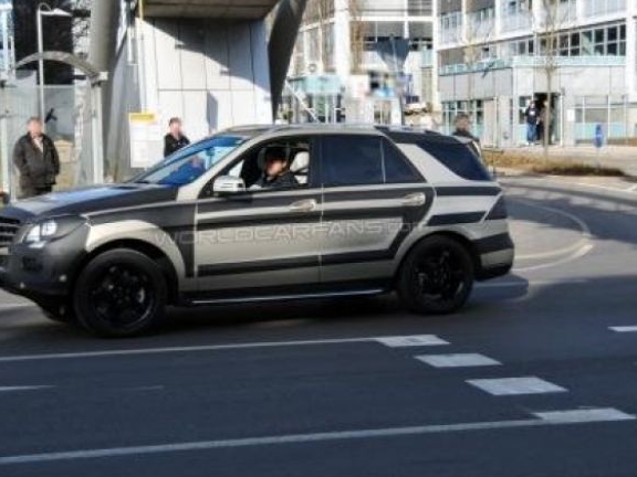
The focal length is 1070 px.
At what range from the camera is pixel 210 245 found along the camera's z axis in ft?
30.6

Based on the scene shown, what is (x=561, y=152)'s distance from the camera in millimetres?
44930

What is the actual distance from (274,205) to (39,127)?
7.15m

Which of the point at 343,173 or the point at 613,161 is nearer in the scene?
the point at 343,173

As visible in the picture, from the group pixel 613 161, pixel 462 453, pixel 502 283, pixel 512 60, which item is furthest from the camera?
pixel 512 60

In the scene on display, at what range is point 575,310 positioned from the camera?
10907mm

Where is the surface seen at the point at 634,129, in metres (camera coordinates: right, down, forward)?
(16.25, -5.61, 55.48)

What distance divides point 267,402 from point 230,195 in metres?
2.87

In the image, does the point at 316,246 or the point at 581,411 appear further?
the point at 316,246

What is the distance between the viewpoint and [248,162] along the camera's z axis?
982cm

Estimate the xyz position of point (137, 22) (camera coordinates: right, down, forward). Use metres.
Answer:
(-3.96, -4.74, 23.34)

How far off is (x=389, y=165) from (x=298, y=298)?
1.59 metres

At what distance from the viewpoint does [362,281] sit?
10.0m

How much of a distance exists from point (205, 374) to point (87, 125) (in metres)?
13.2

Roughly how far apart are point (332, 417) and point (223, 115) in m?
17.8

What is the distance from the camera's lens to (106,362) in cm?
822

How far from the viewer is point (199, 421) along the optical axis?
6.48m

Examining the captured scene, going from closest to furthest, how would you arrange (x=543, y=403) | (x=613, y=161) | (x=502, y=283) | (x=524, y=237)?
(x=543, y=403), (x=502, y=283), (x=524, y=237), (x=613, y=161)

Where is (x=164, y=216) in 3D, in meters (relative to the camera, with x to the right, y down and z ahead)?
(-1.32, -0.19, 9.14)

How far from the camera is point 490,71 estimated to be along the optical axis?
178ft

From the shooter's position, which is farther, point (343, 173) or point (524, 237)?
point (524, 237)

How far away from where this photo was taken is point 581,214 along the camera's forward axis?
70.6 ft

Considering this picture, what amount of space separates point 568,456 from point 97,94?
14242 millimetres
